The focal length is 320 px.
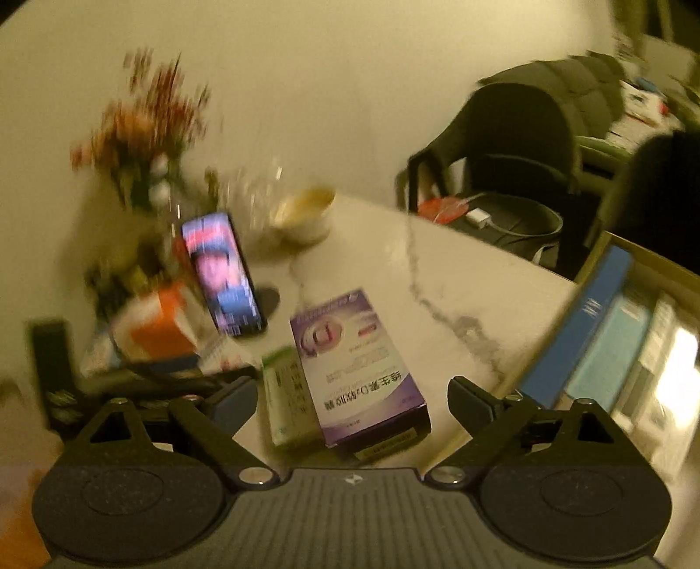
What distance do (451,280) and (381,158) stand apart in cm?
65.0

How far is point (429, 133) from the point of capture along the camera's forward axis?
937 mm

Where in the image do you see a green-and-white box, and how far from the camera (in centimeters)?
(285,398), 29.3 centimeters

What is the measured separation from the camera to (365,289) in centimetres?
39.4

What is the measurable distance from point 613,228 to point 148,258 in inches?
36.29

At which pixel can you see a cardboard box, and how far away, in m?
(600, 249), 0.213 m

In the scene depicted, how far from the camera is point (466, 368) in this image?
0.278 meters

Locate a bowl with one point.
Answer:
(302, 214)

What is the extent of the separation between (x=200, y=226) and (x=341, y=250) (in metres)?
0.203

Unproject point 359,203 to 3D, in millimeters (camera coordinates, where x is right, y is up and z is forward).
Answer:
(12, 175, 554)

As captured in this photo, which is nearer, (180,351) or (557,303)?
(557,303)

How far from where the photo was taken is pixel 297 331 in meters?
0.286

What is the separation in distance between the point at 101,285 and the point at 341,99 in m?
0.715

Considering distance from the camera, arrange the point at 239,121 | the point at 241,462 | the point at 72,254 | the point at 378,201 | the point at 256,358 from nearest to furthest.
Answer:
1. the point at 241,462
2. the point at 256,358
3. the point at 72,254
4. the point at 239,121
5. the point at 378,201

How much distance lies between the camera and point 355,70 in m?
0.699

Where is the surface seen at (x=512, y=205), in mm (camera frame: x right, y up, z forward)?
(505, 310, 919)

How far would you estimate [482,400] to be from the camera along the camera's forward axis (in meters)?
0.090

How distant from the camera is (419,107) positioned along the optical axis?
869 millimetres

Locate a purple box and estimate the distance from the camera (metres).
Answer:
[359, 368], 0.240 metres

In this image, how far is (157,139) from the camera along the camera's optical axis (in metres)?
0.431

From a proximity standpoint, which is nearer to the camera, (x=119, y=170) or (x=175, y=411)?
(x=175, y=411)
